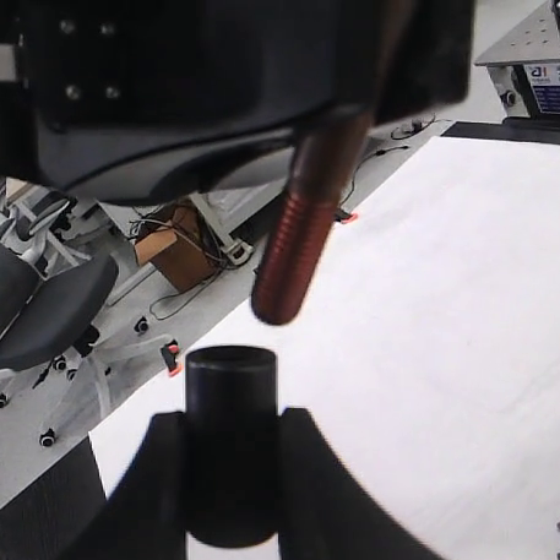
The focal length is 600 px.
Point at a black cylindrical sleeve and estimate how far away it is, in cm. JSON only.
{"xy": [230, 397], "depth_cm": 10.3}
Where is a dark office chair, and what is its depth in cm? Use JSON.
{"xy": [38, 313], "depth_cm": 227.1}
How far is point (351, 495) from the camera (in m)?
0.08
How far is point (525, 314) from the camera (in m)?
0.48
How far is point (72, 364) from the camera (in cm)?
262.5
